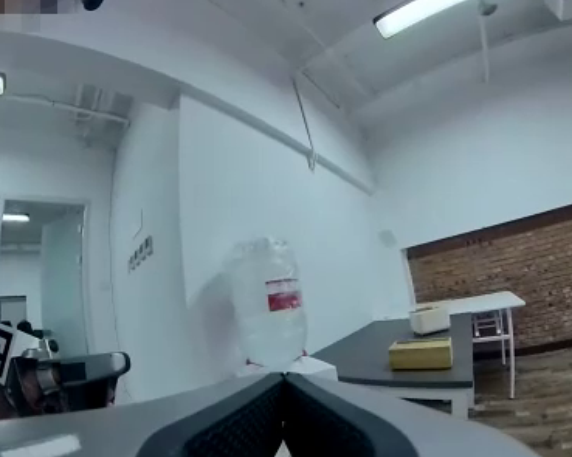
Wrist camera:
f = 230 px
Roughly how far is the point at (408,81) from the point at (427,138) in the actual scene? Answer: 0.66 meters
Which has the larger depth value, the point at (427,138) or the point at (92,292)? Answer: the point at (427,138)
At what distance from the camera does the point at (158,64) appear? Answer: 0.91 meters
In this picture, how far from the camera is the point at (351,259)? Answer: 1.77 meters
